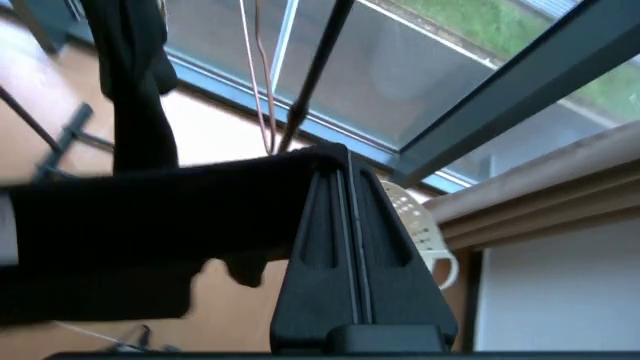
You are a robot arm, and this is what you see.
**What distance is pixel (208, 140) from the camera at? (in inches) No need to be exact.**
54

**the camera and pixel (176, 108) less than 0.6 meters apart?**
no

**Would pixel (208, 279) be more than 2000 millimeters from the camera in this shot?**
no

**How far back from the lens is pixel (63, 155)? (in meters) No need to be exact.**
1.20

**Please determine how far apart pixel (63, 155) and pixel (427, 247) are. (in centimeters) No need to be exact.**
141

